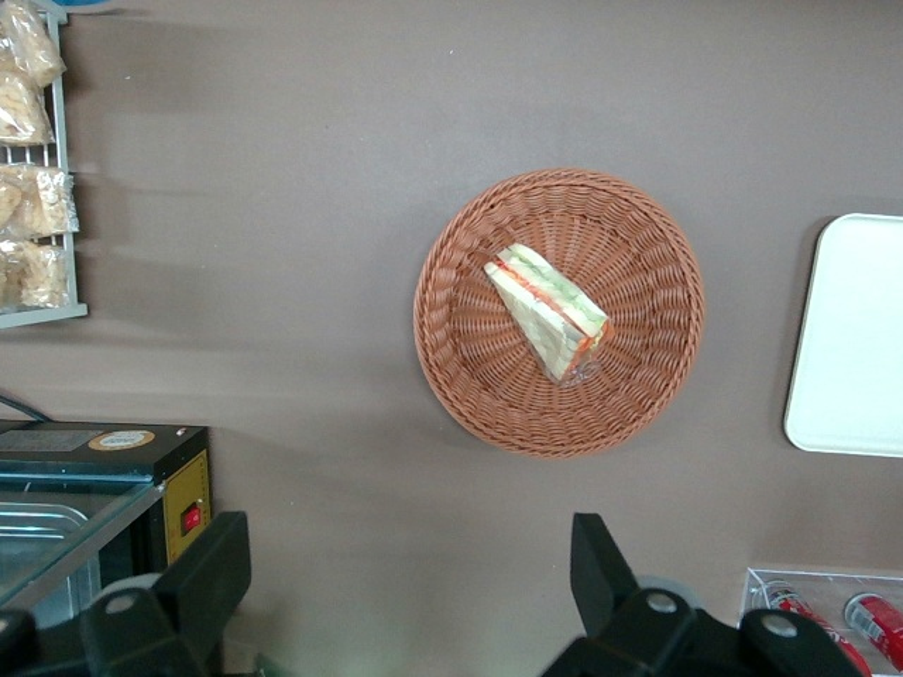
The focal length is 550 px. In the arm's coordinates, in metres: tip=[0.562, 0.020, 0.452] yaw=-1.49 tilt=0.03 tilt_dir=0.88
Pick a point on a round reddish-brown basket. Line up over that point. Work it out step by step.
Round reddish-brown basket: at (452, 339)
Where the gripper would land: (450, 337)
Gap right in the image ≈ 0.002 m
Gap up in the image ≈ -0.003 m
Image right, in the arm's axes = (cos(yaw), sin(yaw)) = (cos(-1.49), sin(-1.49)) = (0.081, -0.997)
Image up, in the arm's axes = (-sin(yaw), cos(yaw)) = (0.997, 0.081)
Move = gap right × image right + gap up × image up = 0.002 × (0.081, -0.997) + (-0.003) × (0.997, 0.081) = (-0.003, -0.002) m
Target = tip + move = (0.562, 0.020) + (-0.003, -0.002) = (0.559, 0.018) m
Distance to move = √((-0.003)² + (-0.002)²) = 0.004 m
Already lined up (within 0.02 m)? 0.004 < 0.02, so yes
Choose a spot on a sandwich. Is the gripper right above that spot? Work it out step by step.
Sandwich: at (548, 310)
Where the gripper would land: (450, 337)
Gap right in the image ≈ 0.091 m
Gap up in the image ≈ 0.034 m
Image right, in the arm's axes = (cos(yaw), sin(yaw)) = (cos(-1.49), sin(-1.49)) = (0.081, -0.997)
Image up, in the arm's axes = (-sin(yaw), cos(yaw)) = (0.997, 0.081)
Move = gap right × image right + gap up × image up = 0.091 × (0.081, -0.997) + 0.034 × (0.997, 0.081) = (0.041, -0.088) m
Target = tip + move = (0.562, 0.020) + (0.041, -0.088) = (0.603, -0.068) m
Distance to move = √(0.041² + (-0.088)²) = 0.097 m
Lined up (within 0.02 m)? 0.097 ≥ 0.02, so no
